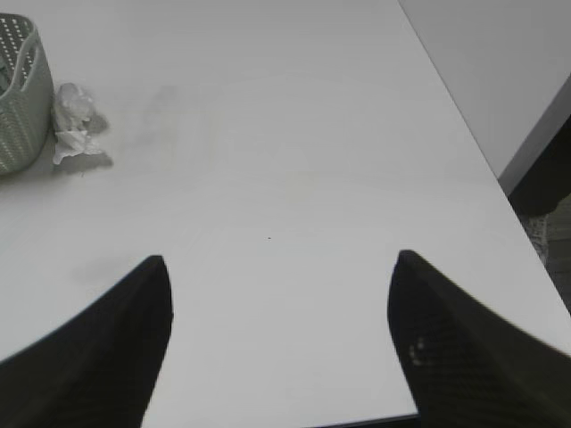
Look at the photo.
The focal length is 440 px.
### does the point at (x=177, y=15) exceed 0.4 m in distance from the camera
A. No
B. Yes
B

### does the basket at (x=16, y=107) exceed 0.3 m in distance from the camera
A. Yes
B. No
A

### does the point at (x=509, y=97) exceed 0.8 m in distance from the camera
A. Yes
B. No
B

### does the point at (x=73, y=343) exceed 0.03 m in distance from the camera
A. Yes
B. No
A

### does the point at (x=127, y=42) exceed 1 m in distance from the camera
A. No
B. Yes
A

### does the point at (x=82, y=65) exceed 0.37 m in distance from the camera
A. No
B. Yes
B

